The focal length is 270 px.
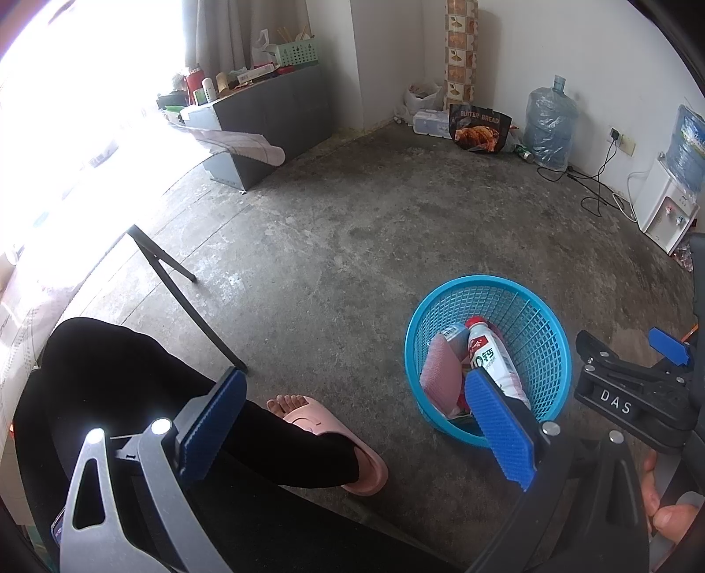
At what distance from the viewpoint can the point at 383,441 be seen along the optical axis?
0.43 metres

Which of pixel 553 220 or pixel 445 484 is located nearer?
pixel 445 484

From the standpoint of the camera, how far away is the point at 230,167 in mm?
903

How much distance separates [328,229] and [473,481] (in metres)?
0.72

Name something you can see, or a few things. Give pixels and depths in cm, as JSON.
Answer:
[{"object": "pink slipper", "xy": [372, 474], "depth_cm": 37.2}]

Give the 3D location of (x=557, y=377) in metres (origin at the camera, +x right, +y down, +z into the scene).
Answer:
(0.280, 0.114, 0.280)

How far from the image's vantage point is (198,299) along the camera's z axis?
2.199ft

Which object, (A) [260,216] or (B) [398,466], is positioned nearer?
(B) [398,466]

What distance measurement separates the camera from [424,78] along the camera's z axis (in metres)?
1.17

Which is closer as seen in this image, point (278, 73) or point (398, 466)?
point (398, 466)

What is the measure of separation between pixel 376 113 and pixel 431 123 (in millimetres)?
291

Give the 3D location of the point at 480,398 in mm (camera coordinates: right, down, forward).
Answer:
(50, 41, 93)

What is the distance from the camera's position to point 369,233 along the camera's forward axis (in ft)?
2.42

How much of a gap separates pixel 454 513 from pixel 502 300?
37.8 cm

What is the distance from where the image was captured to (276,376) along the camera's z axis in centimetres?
52.6

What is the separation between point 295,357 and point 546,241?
78.5 centimetres

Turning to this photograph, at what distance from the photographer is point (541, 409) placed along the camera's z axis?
0.28 meters

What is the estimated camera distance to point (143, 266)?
0.78 meters
